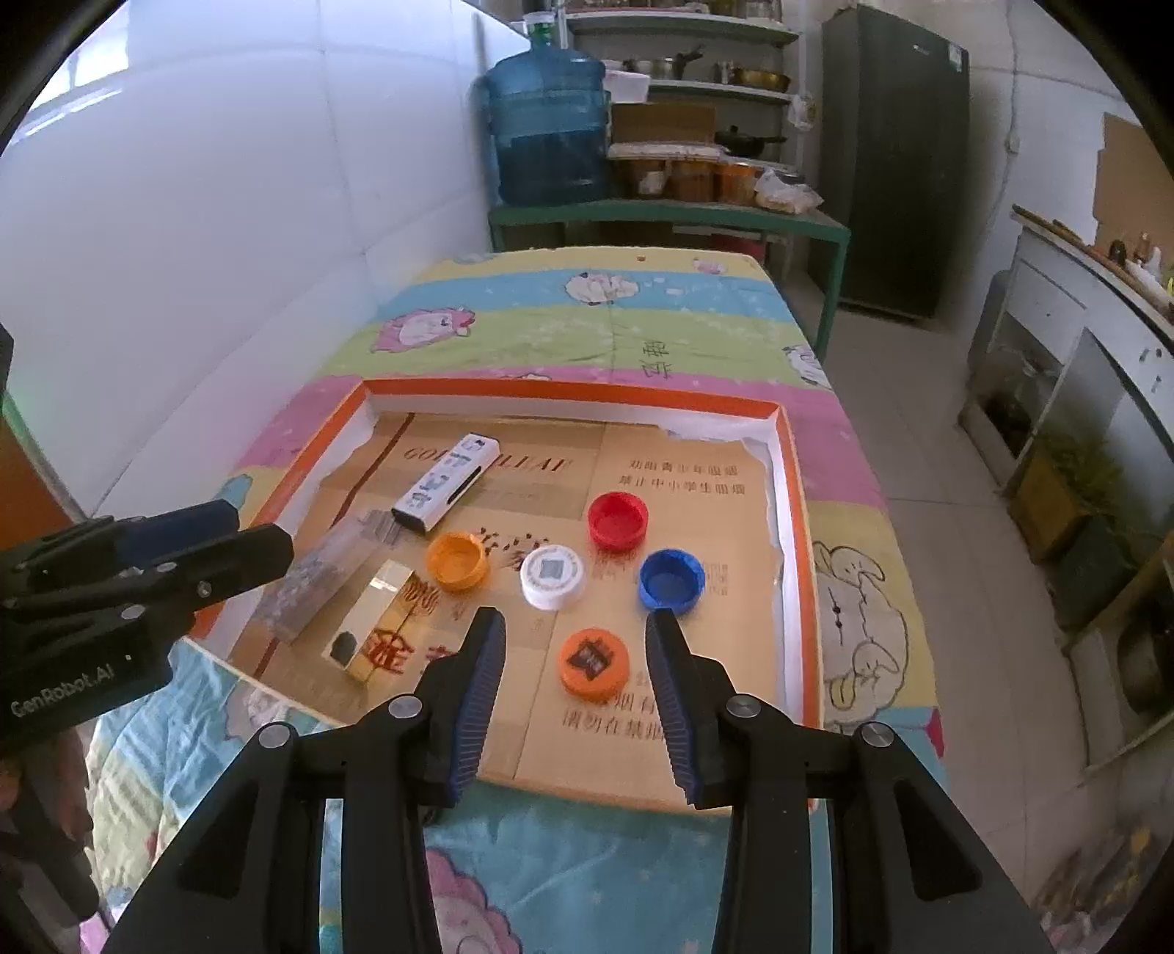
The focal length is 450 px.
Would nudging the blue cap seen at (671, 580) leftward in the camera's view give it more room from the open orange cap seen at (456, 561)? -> No
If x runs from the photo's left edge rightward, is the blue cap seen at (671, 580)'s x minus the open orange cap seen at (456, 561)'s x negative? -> No
